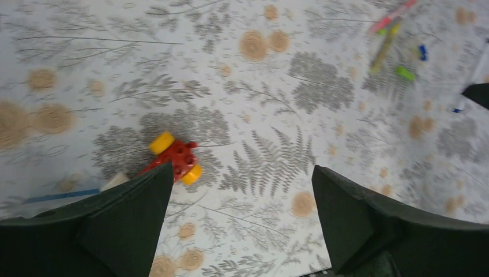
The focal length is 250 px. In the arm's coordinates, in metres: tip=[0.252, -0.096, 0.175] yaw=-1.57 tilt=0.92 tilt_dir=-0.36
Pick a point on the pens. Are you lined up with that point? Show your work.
Pens: pixel (385, 47)
Going straight down, the gripper lands at: (191, 154)
Gap right in the image ≈ 0.336 m
Gap up in the image ≈ 0.172 m
Image right, in the arm's axes = (cos(yaw), sin(yaw)) = (cos(-1.57), sin(-1.57)) = (0.001, -1.000)
Image up, in the arm's axes = (-sin(yaw), cos(yaw)) = (1.000, 0.001)
Move = gap right × image right + gap up × image up = 0.336 × (0.001, -1.000) + 0.172 × (1.000, 0.001) = (0.172, -0.336) m
New position = tip + move = (0.252, -0.096) + (0.172, -0.336) = (0.424, -0.432) m
Distance to move = √(0.172² + (-0.336)²) = 0.377 m
Lined up (within 0.02 m)? 0.377 ≥ 0.02, so no
